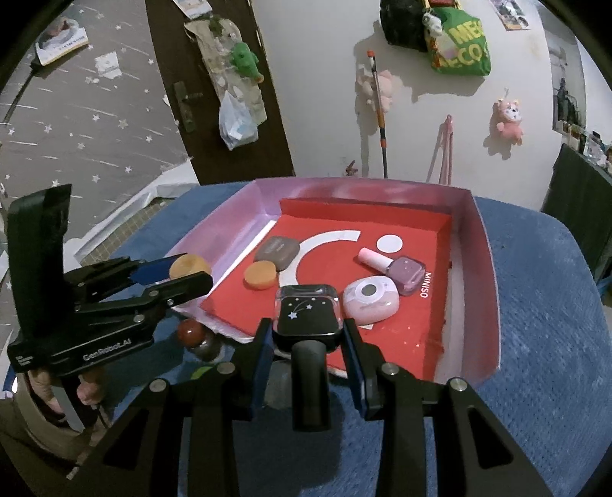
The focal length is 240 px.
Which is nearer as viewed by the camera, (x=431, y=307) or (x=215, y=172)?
(x=431, y=307)

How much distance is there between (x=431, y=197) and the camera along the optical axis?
250 millimetres

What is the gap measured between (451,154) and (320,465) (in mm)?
1442

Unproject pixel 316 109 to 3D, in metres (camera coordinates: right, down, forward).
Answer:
(0.065, -0.978, 1.235)

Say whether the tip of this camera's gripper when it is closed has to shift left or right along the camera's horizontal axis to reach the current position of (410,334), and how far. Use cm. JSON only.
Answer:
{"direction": "right", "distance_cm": 9.0}

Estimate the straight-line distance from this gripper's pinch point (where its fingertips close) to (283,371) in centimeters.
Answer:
5.4

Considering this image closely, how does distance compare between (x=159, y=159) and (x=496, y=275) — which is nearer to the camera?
(x=496, y=275)

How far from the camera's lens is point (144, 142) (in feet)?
2.022

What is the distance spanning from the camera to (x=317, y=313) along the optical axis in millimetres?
115

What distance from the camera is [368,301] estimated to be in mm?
195

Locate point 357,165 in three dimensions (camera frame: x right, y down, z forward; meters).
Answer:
(0.332, -0.654, 1.408)

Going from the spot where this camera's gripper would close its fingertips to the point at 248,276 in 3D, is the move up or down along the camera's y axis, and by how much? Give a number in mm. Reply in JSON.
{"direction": "up", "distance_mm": 24}

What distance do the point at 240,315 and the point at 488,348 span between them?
23.0 cm

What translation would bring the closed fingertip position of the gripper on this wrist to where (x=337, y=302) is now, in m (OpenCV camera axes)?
(0.015, -0.017, -0.007)

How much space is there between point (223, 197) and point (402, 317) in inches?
18.81

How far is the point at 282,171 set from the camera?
152.0 centimetres

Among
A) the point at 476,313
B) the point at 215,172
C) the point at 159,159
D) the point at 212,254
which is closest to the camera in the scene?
the point at 476,313

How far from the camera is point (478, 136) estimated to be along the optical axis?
887mm

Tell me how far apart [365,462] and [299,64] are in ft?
5.389

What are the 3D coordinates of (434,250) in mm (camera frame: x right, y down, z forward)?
(151, -17, 247)

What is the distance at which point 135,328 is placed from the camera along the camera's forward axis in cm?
10.0

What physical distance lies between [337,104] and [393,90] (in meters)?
0.363

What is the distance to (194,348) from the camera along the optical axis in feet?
0.638

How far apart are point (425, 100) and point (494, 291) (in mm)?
1310

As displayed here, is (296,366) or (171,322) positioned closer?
(296,366)

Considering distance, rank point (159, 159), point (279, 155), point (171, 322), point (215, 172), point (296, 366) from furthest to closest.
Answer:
point (279, 155) > point (215, 172) > point (159, 159) > point (171, 322) > point (296, 366)

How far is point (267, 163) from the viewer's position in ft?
4.433
